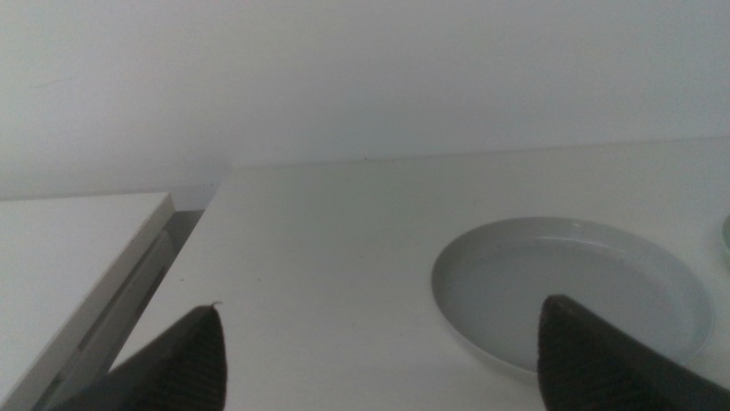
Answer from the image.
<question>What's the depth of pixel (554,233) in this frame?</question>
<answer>about 0.440 meters</answer>
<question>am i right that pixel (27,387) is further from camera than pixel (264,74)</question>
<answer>no</answer>
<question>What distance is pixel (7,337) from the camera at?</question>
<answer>about 0.391 meters</answer>
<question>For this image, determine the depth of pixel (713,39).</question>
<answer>about 0.565 meters</answer>
